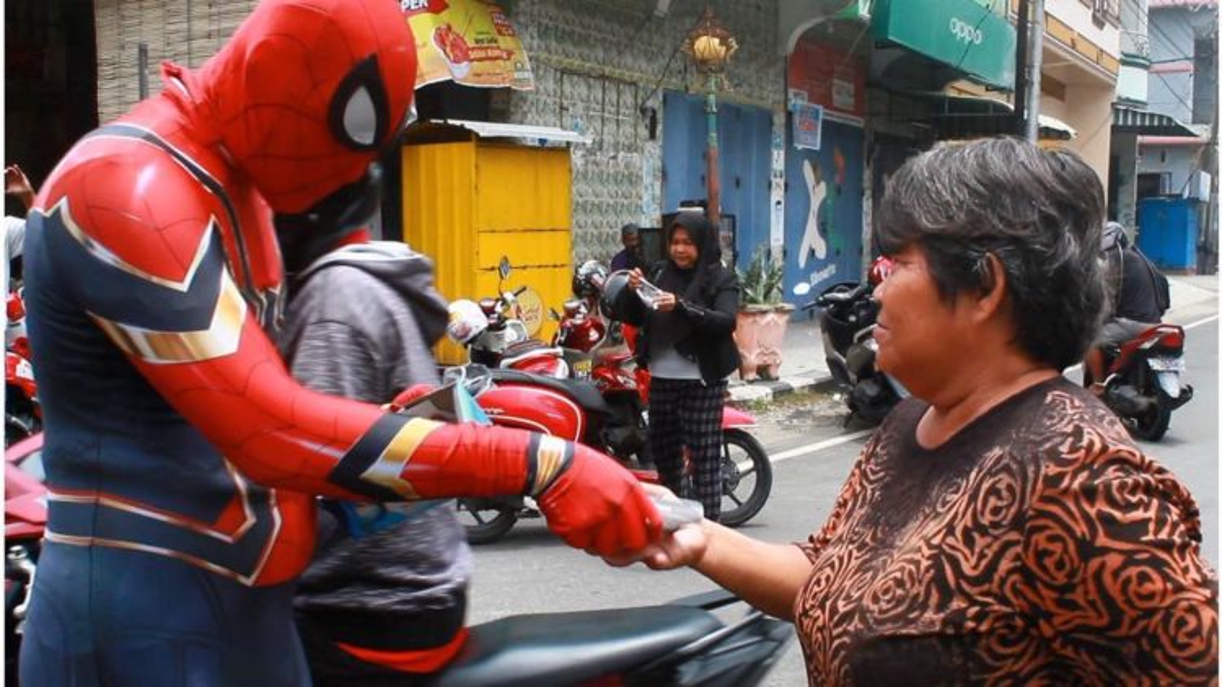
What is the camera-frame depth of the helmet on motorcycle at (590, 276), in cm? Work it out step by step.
Edges: (590, 259), (590, 297)
Physical size parallel to the image plane: about 23.4 cm
Size in the image = 297 - 259 = 38 px
Focal length: about 1200 px
Distance = focal length * physical size / size in the image = 1200 * 23.4 / 38 = 738.9 cm
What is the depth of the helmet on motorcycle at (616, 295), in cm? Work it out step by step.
Edges: (618, 270), (613, 321)
Physical size parallel to the image plane: about 23.7 cm
Size in the image = sqrt((618 - 613)^2 + (321 - 270)^2) = 51 px
Distance = focal length * physical size / size in the image = 1200 * 23.7 / 51 = 557.6 cm
